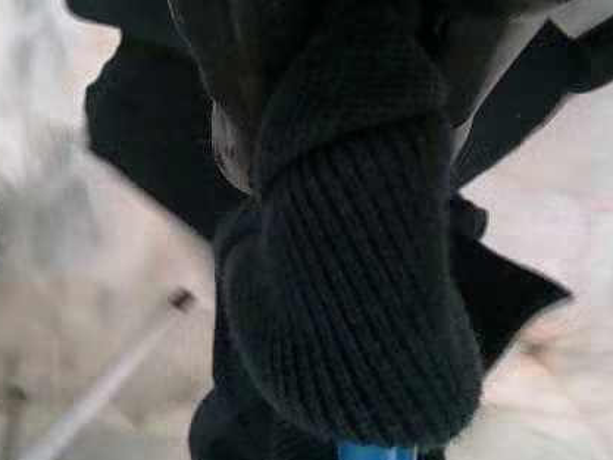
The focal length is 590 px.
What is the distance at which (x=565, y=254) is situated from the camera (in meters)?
0.807

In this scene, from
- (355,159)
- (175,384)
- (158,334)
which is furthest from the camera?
(175,384)

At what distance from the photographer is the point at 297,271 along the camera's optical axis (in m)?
0.056

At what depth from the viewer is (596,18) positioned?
65.8cm

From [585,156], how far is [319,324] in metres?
0.778

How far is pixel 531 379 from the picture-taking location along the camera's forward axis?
0.917 metres

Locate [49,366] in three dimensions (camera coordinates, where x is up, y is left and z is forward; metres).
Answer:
(-0.243, 0.458, 1.033)

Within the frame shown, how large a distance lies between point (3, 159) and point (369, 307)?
978mm

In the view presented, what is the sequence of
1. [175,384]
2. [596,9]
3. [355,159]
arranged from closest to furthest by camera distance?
[355,159], [596,9], [175,384]

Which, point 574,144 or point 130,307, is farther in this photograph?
point 130,307

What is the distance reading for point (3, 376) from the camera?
1.064 m

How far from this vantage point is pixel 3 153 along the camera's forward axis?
895 mm

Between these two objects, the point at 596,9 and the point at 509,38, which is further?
the point at 596,9

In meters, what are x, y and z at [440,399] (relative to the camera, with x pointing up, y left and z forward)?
(-0.016, -0.012, 0.054)

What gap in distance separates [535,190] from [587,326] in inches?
9.59

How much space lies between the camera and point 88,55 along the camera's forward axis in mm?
820

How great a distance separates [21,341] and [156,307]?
27.8 centimetres

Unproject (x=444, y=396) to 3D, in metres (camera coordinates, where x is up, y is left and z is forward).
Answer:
(-0.015, -0.013, 0.054)

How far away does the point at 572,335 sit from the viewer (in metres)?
0.868

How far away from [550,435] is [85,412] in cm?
73.8

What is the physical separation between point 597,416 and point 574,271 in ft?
0.941

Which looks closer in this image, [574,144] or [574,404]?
[574,144]

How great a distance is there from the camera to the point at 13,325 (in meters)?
1.007
